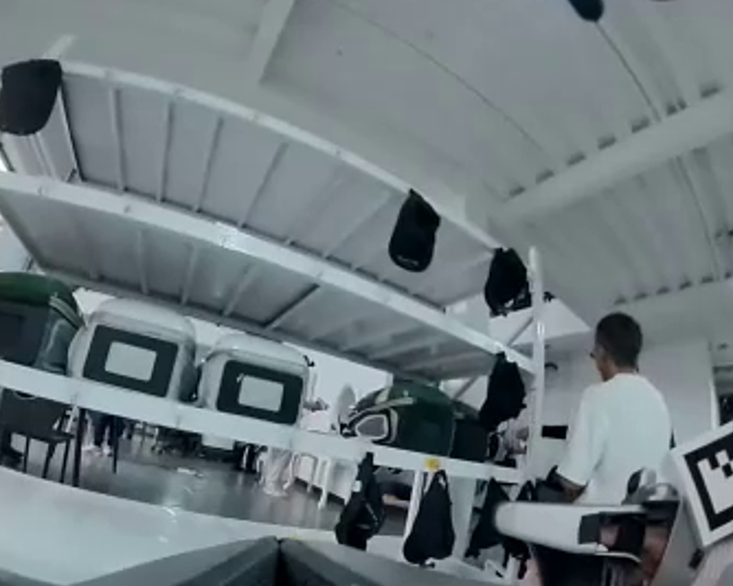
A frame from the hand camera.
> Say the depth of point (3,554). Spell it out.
twenty-four centimetres
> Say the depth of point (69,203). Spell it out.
fifty-five centimetres
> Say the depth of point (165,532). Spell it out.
sixty-five centimetres
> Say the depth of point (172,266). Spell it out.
eighty-eight centimetres
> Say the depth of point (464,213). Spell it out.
two hundred eighteen centimetres
